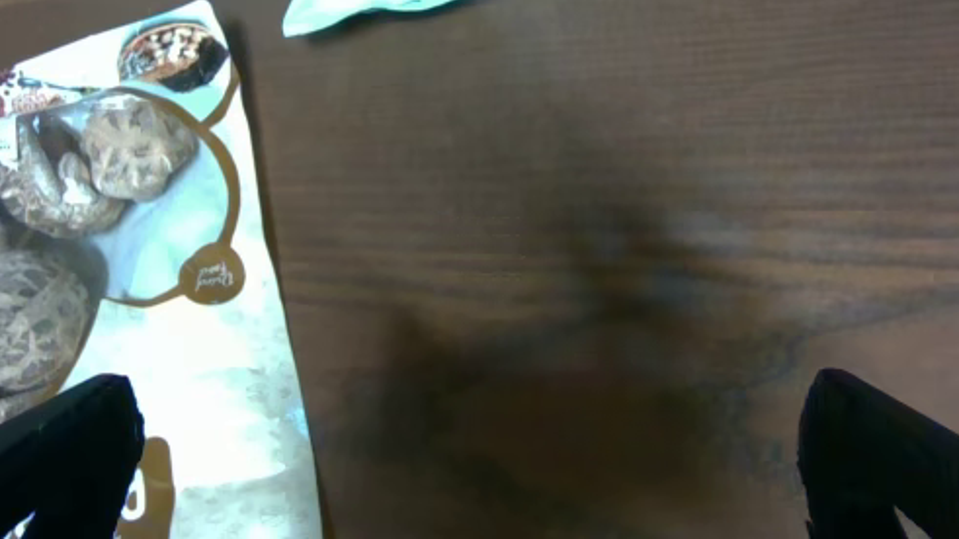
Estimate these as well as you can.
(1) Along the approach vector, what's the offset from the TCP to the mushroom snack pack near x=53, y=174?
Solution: 0.134 metres
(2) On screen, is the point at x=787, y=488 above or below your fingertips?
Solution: Below
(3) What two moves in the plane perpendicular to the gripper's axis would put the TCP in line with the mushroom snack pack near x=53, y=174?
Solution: Left 0.138 metres, down 0.023 metres
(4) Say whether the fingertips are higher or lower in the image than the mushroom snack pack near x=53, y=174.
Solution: Lower
